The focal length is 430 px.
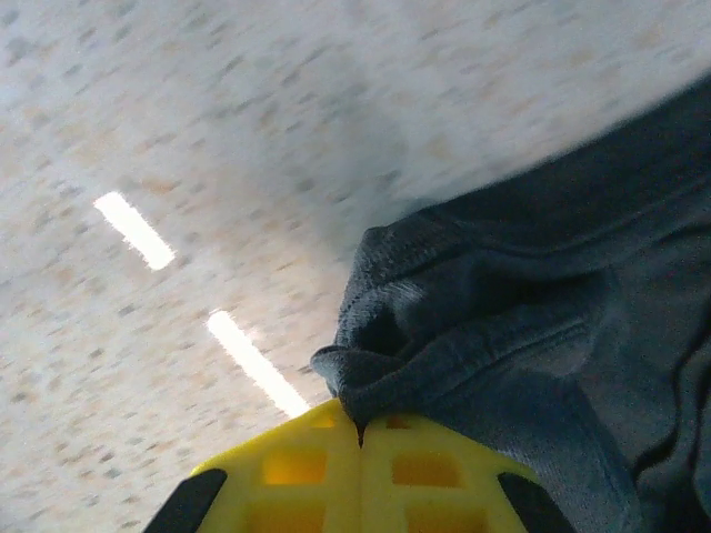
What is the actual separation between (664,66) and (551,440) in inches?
4.22

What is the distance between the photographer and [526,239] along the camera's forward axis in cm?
12.3

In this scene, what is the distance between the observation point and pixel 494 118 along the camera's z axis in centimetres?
11.7

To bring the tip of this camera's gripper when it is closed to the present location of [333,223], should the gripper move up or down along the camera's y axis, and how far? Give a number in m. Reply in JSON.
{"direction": "up", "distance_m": 0.046}

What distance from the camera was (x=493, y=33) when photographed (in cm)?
10.9

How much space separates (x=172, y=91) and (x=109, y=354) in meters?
0.08

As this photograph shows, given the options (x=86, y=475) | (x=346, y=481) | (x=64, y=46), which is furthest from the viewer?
(x=86, y=475)

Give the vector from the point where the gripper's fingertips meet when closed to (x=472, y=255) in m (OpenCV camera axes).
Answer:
(0.030, -0.037, 0.023)

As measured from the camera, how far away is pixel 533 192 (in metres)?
0.12

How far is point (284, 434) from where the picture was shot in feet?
0.24

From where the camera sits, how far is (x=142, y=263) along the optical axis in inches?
4.77

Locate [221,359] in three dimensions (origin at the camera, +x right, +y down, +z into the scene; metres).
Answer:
(-0.042, 0.029, 0.134)

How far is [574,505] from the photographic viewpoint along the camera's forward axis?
126 millimetres

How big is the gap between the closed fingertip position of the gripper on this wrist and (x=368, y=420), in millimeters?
15

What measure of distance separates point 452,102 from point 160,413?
12.9 centimetres

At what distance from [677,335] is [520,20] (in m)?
0.12

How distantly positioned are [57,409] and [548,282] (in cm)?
15.5

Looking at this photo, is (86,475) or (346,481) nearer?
(346,481)

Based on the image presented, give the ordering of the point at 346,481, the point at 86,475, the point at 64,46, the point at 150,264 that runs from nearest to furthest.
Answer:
the point at 346,481, the point at 64,46, the point at 150,264, the point at 86,475

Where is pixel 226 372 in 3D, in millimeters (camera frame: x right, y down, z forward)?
(-41, 34, 136)

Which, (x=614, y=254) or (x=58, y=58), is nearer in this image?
(x=58, y=58)

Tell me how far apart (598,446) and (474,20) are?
12.5 cm

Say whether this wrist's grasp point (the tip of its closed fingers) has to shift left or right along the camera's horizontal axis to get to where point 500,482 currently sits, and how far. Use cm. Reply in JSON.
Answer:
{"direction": "right", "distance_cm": 1.9}

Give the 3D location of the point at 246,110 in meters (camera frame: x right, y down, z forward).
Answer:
(-0.028, -0.040, 0.110)

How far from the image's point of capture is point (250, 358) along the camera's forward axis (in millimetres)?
135

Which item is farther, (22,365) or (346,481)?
(22,365)

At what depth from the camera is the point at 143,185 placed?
114 mm
